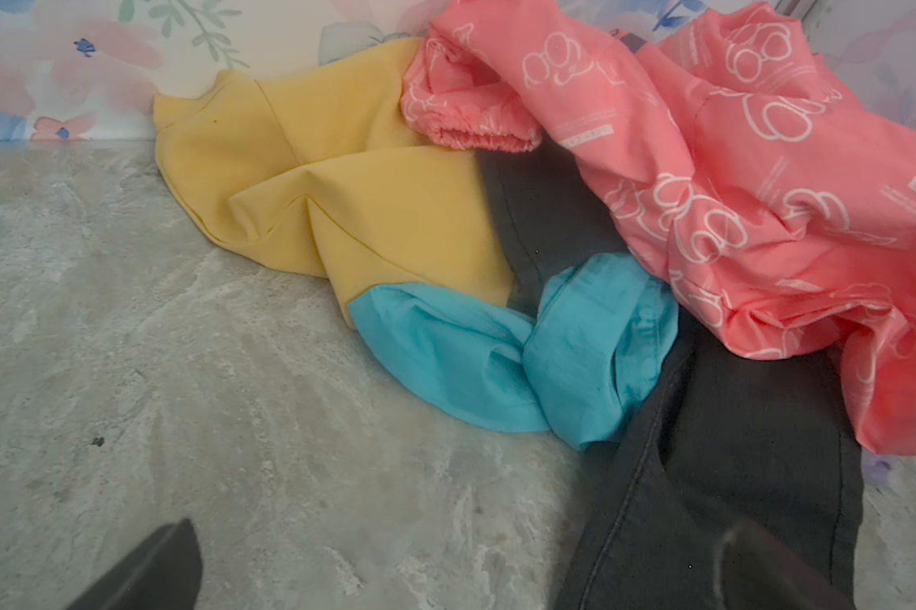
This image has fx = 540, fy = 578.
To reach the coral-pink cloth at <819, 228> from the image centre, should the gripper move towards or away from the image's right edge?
Towards
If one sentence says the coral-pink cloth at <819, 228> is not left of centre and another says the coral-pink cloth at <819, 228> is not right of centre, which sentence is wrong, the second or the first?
The second
